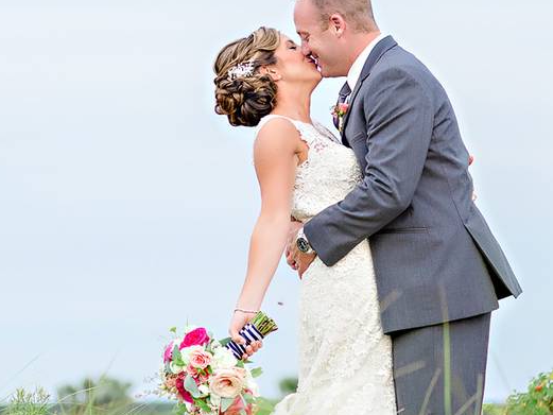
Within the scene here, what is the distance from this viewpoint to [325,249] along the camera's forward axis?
9661 mm

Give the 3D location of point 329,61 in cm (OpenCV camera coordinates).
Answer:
(22, -61, 1013)

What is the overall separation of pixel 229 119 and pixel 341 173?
0.64 meters

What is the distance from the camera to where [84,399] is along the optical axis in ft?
35.6

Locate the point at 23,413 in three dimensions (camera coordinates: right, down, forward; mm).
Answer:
(-1130, 921, 10886)

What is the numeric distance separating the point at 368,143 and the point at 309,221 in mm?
390

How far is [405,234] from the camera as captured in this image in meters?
9.60

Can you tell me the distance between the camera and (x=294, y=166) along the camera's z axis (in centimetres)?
982

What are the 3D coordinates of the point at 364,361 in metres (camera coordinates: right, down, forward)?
(0.35, 0.62, 9.75)

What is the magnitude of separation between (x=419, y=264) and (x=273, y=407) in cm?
101

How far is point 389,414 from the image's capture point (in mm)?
9692

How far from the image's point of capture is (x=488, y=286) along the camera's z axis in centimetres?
971

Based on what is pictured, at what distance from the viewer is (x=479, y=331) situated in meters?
9.79

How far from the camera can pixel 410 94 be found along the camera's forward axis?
375 inches

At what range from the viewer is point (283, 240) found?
984 centimetres

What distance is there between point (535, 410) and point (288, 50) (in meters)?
5.52

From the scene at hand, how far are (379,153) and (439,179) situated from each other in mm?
359

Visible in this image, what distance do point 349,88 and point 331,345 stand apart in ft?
4.24
